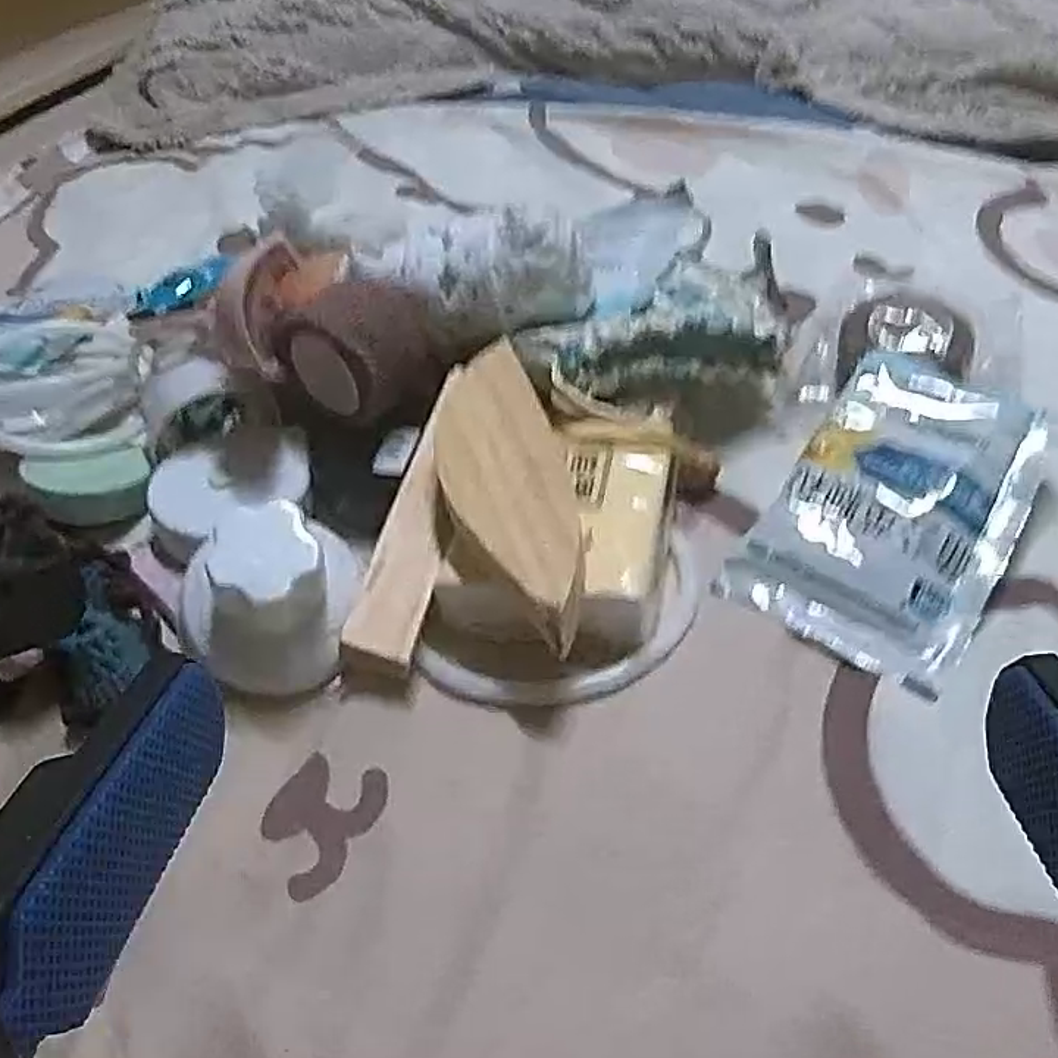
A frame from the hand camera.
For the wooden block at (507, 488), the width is 2.9 centimeters.
